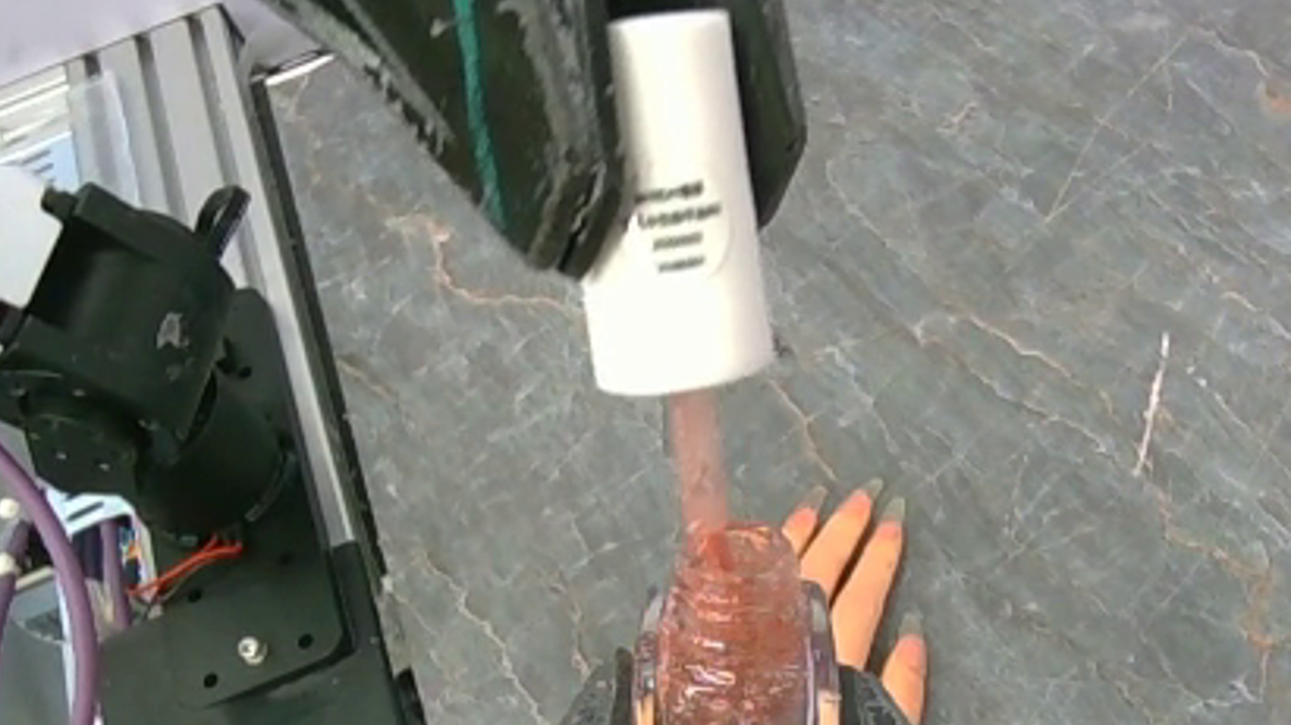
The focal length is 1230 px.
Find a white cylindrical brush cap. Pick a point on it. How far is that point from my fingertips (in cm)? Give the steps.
Where the fingertips would meet: pixel (747, 701), depth ≈ 14.9 cm
White cylindrical brush cap: pixel (676, 299), depth ≈ 10.4 cm
Forward = object depth - fingertip depth = 10.4 - 14.9 = -4.5 cm
Right of the fingertips ≈ -0.5 cm
Down from the fingertips ≈ -4.0 cm
Distance = sqrt(forward^2 + right^2 + down^2) = sqrt((-4.5)^2 + (-0.5)^2 + (-4.0)^2) = 6.0 cm
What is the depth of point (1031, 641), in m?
0.453
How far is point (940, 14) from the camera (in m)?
0.599
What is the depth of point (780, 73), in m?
0.107
